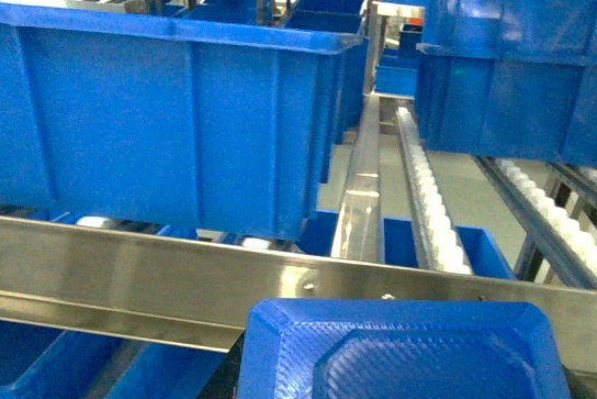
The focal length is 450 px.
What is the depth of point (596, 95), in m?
0.697
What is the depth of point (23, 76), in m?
0.344
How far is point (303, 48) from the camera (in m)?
0.313
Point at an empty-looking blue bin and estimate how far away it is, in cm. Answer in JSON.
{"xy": [190, 134], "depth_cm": 35.1}
